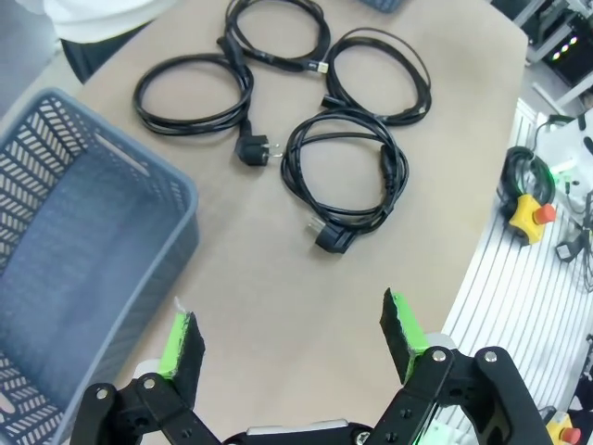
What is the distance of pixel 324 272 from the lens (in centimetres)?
38.4

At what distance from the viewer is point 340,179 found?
0.42m

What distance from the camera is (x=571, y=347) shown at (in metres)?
0.58

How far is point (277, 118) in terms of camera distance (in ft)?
1.39

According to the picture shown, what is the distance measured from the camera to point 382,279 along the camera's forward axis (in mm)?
393

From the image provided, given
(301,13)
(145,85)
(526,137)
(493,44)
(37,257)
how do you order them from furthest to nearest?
(526,137), (493,44), (301,13), (145,85), (37,257)

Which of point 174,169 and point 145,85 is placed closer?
point 174,169

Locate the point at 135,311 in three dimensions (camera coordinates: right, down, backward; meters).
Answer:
(-0.131, 0.068, -0.245)

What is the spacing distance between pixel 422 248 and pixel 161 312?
12.83 inches

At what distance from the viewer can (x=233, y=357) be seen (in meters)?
0.34

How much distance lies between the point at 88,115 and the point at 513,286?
0.75 metres

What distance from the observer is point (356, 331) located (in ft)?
1.22

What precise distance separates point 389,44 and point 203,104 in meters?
0.31

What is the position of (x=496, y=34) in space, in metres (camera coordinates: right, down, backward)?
(0.449, -0.435, -0.576)

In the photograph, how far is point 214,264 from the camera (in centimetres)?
36.5

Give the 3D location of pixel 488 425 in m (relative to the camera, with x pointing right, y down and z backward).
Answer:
(0.056, 0.058, -0.075)

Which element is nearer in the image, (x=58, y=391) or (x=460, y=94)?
(x=58, y=391)

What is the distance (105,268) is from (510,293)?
705 mm

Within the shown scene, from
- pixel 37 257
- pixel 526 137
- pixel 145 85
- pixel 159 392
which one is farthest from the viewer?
pixel 526 137

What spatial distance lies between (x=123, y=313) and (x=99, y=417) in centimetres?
16.7

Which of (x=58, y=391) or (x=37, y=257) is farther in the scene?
(x=37, y=257)

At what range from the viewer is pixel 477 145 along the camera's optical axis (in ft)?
1.56

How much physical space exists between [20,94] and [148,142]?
5.545ft
